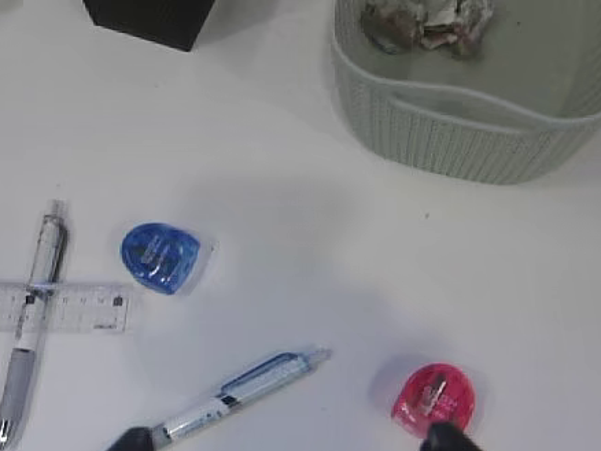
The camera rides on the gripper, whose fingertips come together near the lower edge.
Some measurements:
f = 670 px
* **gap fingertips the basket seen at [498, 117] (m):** 0.248
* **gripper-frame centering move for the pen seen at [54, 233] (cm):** 12.9 to the left / 5.4 down
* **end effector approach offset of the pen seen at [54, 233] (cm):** 28.3
